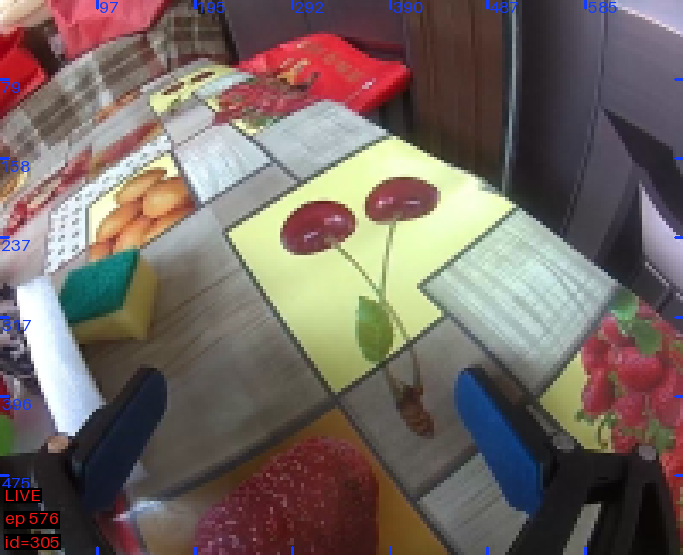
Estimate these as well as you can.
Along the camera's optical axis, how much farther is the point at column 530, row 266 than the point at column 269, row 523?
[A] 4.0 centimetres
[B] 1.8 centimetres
[A] 4.0 centimetres
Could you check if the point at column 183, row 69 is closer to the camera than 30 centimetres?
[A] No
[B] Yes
[A] No
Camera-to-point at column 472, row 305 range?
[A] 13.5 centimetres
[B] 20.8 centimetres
[A] 13.5 centimetres
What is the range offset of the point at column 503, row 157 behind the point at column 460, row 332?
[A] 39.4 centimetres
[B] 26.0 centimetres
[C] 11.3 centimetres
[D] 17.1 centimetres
[D] 17.1 centimetres
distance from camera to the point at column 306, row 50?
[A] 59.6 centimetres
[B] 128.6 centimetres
[A] 59.6 centimetres
